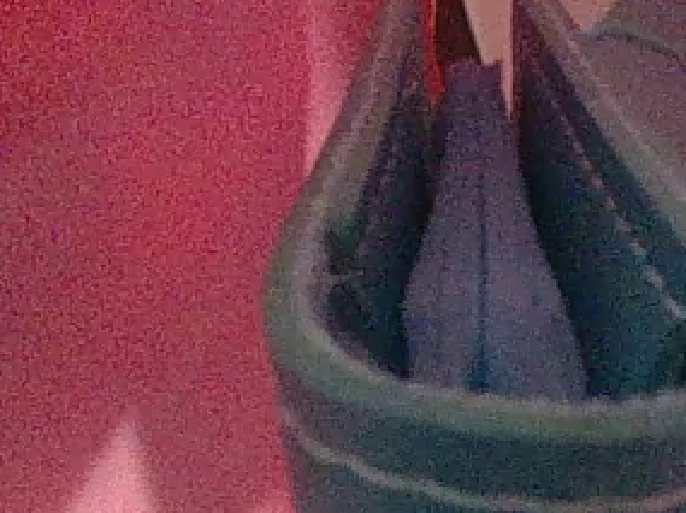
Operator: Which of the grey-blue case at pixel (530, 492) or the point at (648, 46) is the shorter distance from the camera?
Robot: the grey-blue case at pixel (530, 492)
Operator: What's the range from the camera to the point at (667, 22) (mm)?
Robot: around 179 mm
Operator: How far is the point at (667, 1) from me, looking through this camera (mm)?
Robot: around 180 mm
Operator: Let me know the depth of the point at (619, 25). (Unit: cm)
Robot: around 18.0 cm
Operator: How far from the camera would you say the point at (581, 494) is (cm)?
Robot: around 4.4 cm
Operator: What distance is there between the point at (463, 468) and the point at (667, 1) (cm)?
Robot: around 15.8 cm
